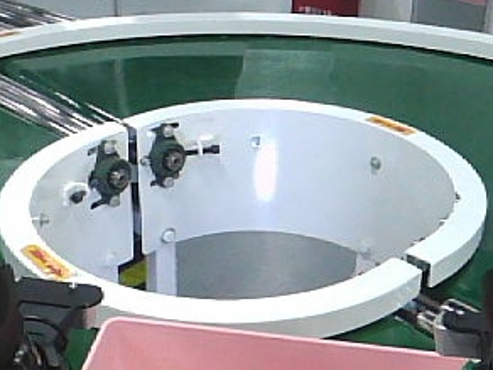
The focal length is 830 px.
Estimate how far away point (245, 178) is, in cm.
139.6
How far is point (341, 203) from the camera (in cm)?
136.3
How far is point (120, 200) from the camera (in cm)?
129.3
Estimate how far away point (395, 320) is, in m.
0.887
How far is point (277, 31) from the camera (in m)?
1.818
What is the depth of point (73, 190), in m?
1.195
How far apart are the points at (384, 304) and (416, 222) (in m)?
0.397
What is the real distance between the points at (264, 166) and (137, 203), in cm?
22.0
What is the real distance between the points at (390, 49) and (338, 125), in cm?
52.2
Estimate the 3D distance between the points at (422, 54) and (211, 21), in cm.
45.8
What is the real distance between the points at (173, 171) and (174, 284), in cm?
21.7
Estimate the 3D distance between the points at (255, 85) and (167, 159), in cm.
34.6
